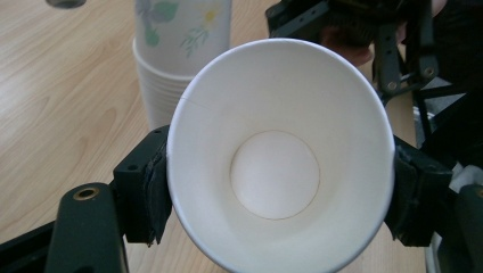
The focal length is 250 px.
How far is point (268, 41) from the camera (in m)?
0.084
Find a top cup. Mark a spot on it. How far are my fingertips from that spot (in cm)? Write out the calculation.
Where the fingertips would meet: at (262, 153), depth: about 11.4 cm
Top cup: at (181, 25), depth: about 14.4 cm
Ahead = object depth - fingertip depth = 14.4 - 11.4 = 3.0 cm
Right of the fingertips: about -4.5 cm
Down from the fingertips: about -7.3 cm
Distance = sqrt(ahead^2 + right^2 + down^2) = sqrt(3.0^2 + (-4.5)^2 + (-7.3)^2) = 9.1 cm
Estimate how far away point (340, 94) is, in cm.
8.9
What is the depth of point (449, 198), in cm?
7.0
